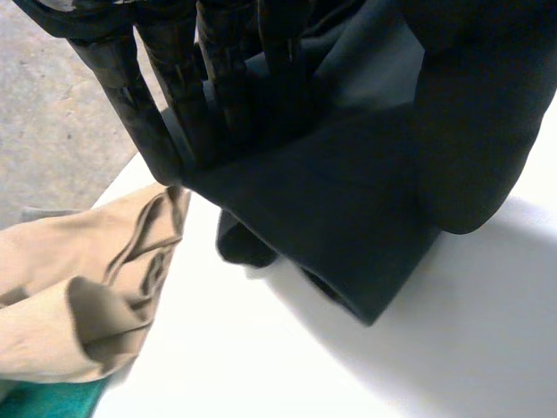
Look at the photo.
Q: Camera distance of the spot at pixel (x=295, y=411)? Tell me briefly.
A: Seen from the camera, the spot at pixel (x=295, y=411) lies at a depth of 0.127 m.
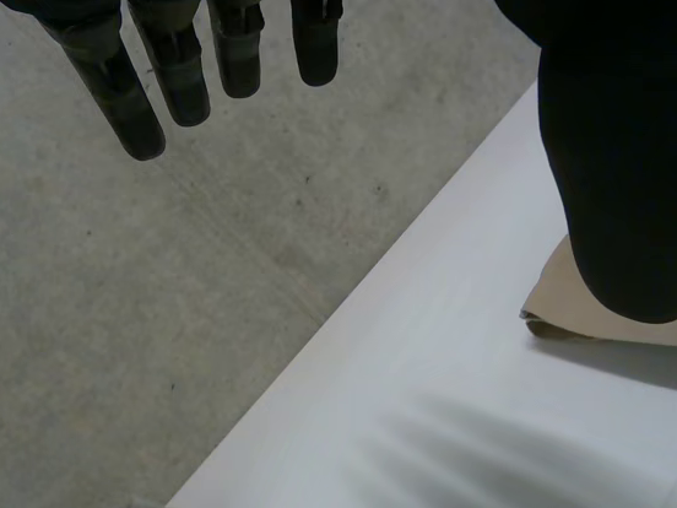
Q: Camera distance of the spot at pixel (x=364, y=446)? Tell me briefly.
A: Seen from the camera, the spot at pixel (x=364, y=446) lies at a depth of 0.372 m.
